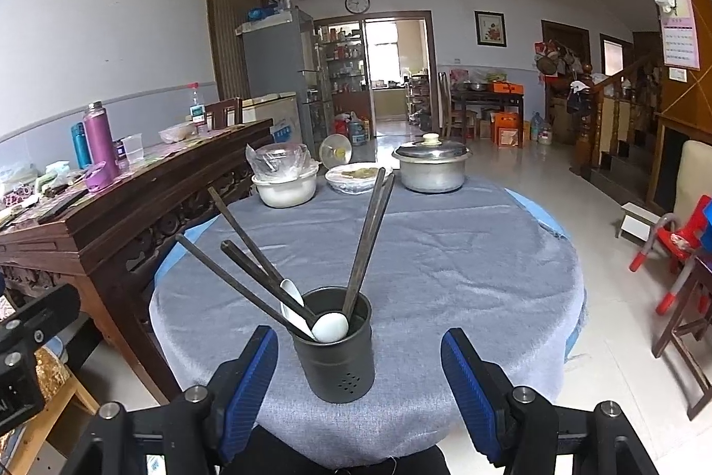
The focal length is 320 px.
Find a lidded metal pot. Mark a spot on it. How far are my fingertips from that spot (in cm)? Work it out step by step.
Where the fingertips would meet: pixel (359, 335), depth ≈ 12.9 cm
Lidded metal pot: pixel (433, 170), depth ≈ 75.4 cm
Ahead = object depth − fingertip depth = 75.4 − 12.9 = 62.5 cm
Right of the fingertips ≈ 18.6 cm
Down from the fingertips ≈ -22.6 cm
Distance = √(ahead² + right² + down²) = √(62.5² + 18.6² + (-22.6)²) = 69.0 cm
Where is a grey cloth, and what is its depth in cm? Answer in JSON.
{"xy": [455, 255], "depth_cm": 53.0}
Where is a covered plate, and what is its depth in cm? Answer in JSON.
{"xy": [357, 178], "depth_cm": 88.8}
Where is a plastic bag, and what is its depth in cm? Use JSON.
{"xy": [278, 162], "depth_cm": 75.7}
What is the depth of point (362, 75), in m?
4.406
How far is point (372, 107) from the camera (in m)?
4.571
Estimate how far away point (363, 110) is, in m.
4.570
